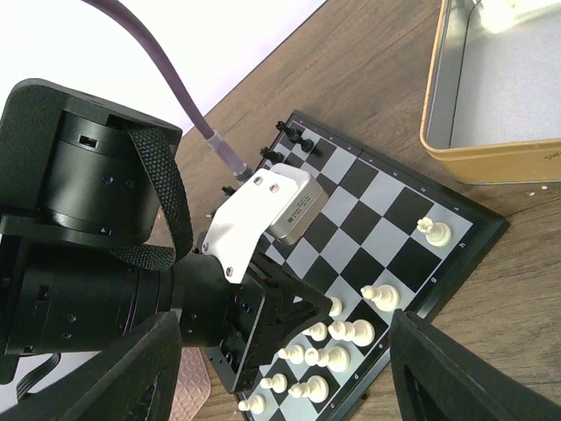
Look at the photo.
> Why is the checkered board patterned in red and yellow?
It isn't; its squares are black and white.
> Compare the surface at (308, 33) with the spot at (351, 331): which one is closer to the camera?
spot at (351, 331)
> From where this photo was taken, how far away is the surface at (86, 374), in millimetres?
61
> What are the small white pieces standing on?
On the checkered board.
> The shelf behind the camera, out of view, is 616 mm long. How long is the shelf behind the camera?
The shelf behind the camera is 616 mm long.
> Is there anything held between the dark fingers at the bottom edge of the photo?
No, those fingers don't appear to be holding anything.
